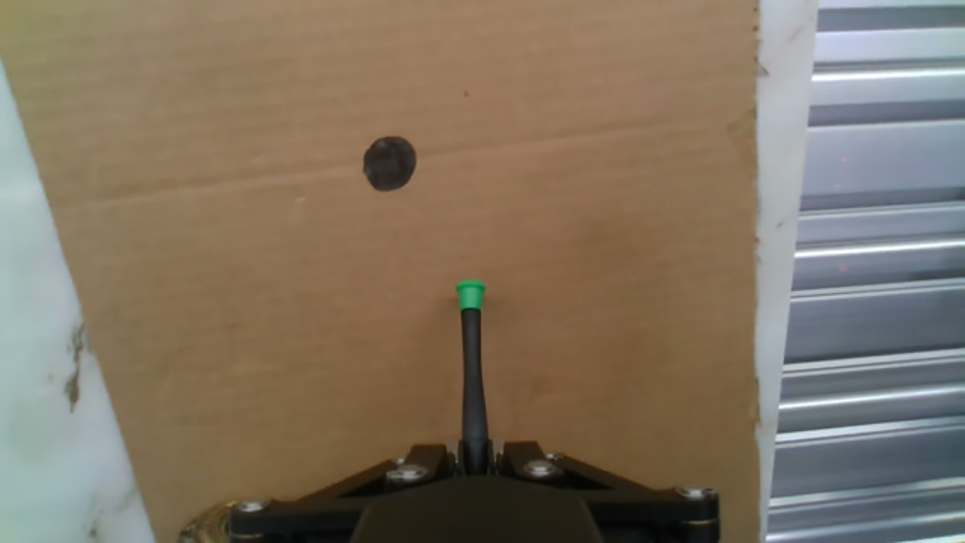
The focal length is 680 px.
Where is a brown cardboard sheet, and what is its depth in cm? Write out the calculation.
Position in the image: (266, 273)
Endpoints: (71, 270), (753, 270)
Apparent size = 753 - 71 = 682 px
True size ≈ 29.3 cm
Depth = focal length * true size / apparent size = 680 * 29.3 / 682 = 29.2 cm
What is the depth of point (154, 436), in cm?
30.3
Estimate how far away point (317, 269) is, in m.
0.287
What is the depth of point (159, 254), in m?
0.279
